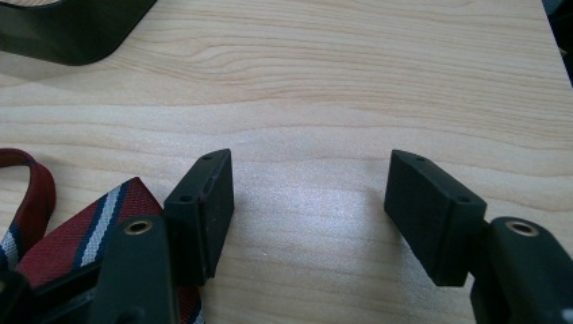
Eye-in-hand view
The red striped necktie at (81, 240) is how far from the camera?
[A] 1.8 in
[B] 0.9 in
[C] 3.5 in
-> C
